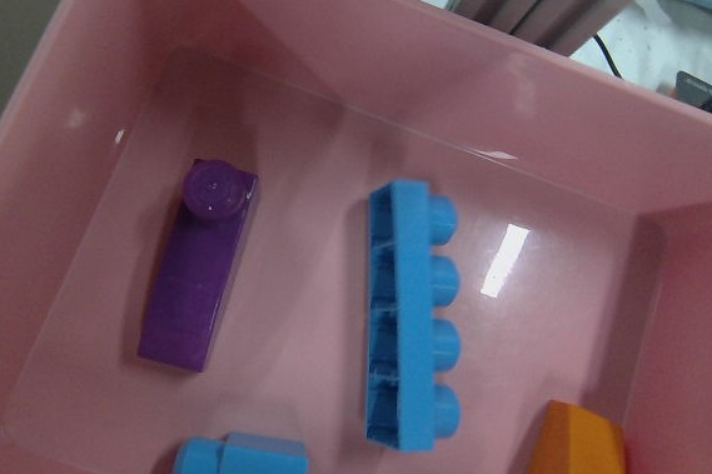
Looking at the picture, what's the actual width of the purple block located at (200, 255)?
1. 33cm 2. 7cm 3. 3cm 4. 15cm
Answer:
3.
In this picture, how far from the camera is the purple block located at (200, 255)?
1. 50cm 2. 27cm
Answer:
2.
